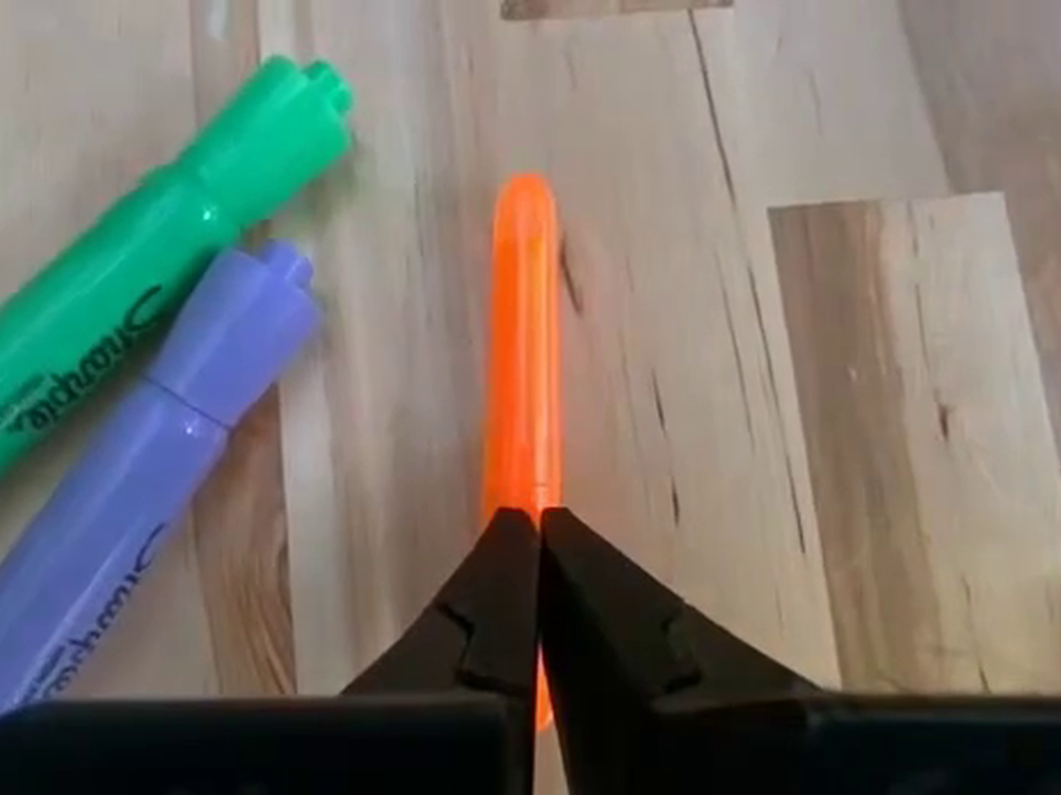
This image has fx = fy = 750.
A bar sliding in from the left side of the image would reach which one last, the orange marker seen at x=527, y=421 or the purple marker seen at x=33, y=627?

the orange marker

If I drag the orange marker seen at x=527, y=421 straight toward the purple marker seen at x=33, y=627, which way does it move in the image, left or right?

left

